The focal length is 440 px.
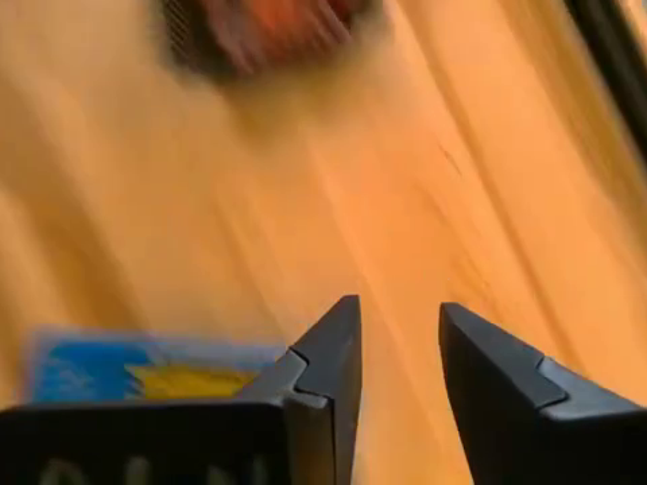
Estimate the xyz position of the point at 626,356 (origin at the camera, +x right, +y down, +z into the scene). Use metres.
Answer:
(0.177, 0.067, 0.238)

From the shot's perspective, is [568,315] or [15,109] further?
[15,109]

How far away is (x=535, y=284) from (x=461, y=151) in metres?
0.091

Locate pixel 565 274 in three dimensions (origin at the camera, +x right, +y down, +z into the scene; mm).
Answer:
(144, 19, 246)

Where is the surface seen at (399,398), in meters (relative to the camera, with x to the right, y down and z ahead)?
(0.045, 0.091, 0.254)

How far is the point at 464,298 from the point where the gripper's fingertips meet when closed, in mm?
159

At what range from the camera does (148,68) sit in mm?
289

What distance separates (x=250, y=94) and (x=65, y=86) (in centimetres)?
11.9

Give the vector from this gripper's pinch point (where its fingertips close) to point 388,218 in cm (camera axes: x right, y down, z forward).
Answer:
(1.8, -3.3, 15.5)

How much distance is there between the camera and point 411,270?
258mm

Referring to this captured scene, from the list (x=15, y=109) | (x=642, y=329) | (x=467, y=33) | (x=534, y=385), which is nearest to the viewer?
(x=534, y=385)

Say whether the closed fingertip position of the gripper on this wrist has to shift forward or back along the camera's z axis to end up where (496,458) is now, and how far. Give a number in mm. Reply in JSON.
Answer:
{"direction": "back", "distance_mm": 37}

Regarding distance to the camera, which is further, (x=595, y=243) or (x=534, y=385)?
(x=595, y=243)

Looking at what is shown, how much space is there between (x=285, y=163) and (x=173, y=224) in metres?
0.078

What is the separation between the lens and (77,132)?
11.47 inches

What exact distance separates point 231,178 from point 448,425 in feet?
0.645

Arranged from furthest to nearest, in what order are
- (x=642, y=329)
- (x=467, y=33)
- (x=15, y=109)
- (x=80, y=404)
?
(x=15, y=109) → (x=467, y=33) → (x=642, y=329) → (x=80, y=404)

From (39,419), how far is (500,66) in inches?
11.29

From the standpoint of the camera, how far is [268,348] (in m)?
0.266

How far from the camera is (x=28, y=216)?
291 mm

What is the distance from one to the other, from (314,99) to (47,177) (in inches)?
6.87

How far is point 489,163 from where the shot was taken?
257 mm

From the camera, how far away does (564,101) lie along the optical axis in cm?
25.4

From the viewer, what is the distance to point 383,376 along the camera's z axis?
0.256 meters

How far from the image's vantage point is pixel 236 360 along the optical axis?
267mm

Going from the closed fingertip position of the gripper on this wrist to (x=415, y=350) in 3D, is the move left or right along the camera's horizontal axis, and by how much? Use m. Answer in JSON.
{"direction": "right", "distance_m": 0.033}

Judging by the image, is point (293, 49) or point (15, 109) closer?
point (293, 49)
